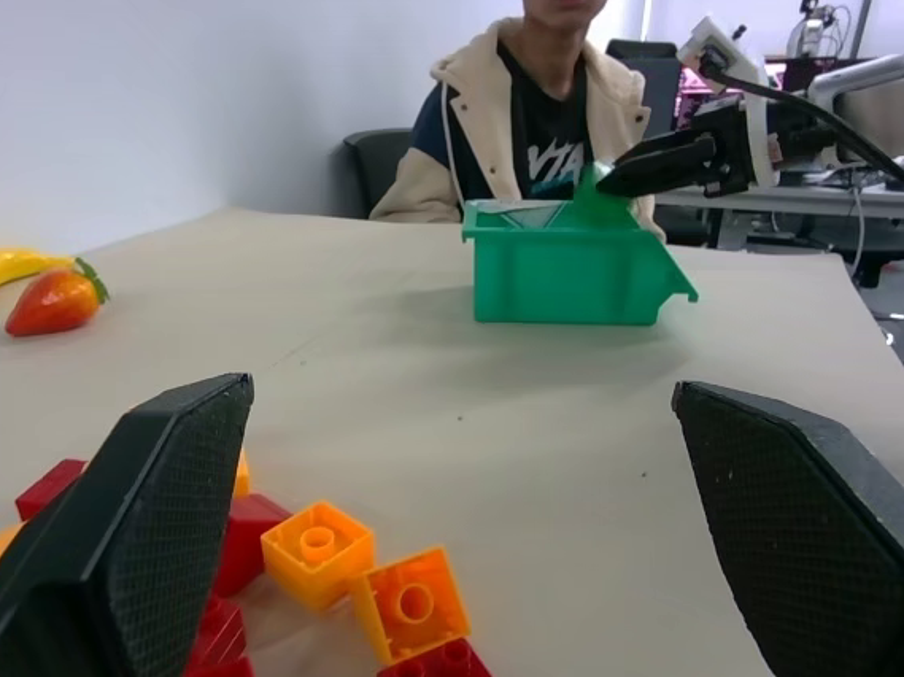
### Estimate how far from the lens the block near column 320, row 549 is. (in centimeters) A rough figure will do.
about 23 cm

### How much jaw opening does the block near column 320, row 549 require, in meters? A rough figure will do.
about 0.04 m

